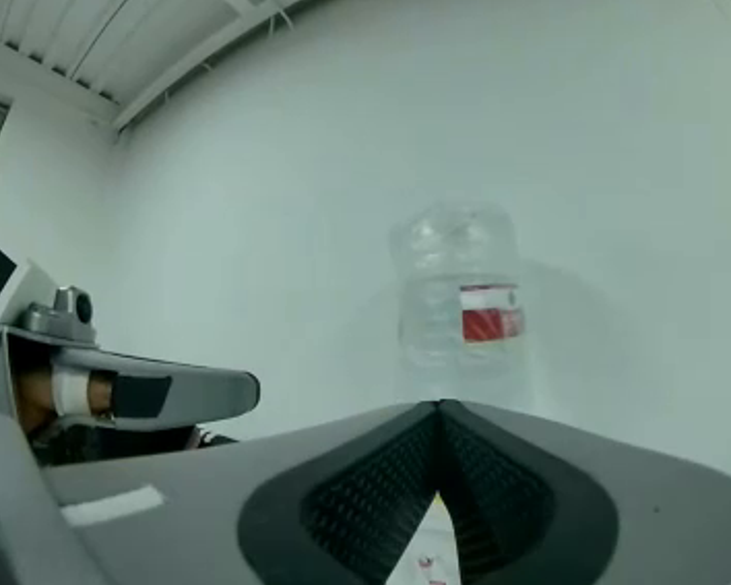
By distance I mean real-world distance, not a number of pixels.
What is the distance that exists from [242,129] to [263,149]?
0.853ft

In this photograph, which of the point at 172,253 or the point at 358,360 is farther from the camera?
the point at 172,253

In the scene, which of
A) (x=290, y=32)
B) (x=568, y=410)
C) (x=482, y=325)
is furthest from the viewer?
(x=290, y=32)

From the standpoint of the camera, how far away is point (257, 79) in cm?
143.6

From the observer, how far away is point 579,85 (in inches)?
25.20

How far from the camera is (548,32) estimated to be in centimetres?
68.8

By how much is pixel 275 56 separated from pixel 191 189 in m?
0.823

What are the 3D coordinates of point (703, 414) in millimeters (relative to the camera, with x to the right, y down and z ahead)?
(760, 329, 452)

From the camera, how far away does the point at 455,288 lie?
52.6 centimetres

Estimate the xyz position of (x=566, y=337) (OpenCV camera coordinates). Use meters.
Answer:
(0.475, 0.123, 0.649)

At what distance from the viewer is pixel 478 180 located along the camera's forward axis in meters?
0.793

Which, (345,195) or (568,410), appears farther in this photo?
(345,195)

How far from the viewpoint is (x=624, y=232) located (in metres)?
0.579

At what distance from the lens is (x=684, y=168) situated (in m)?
0.487

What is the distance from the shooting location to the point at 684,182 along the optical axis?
0.489 metres

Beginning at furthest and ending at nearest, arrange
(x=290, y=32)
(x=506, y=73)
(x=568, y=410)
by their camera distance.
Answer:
(x=290, y=32) > (x=506, y=73) > (x=568, y=410)

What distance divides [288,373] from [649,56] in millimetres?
1564

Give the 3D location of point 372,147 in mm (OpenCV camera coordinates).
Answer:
(10, -486, 994)

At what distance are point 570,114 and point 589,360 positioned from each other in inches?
26.67

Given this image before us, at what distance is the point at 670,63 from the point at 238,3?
6.348 ft

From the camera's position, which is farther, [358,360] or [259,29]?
[259,29]

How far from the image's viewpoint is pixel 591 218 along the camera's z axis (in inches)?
24.65

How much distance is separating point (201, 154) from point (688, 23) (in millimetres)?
2257
